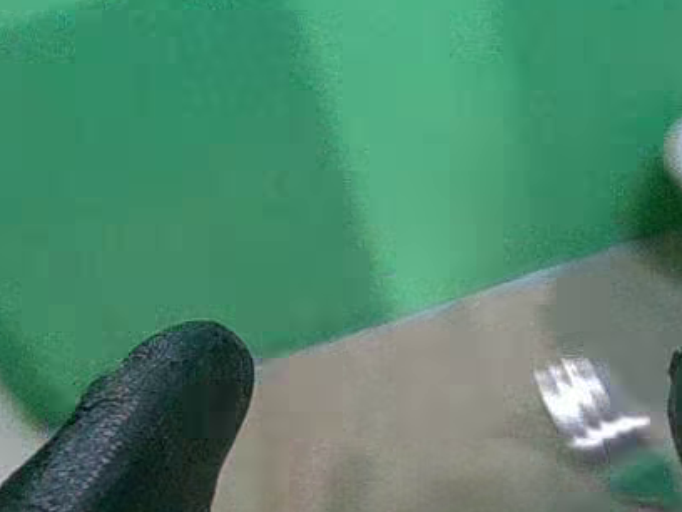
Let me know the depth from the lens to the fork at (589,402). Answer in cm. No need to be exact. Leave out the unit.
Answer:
25
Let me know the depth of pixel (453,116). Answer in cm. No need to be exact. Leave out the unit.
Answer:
31
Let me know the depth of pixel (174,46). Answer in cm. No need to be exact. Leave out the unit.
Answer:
28
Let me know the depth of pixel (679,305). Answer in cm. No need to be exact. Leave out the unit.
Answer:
29
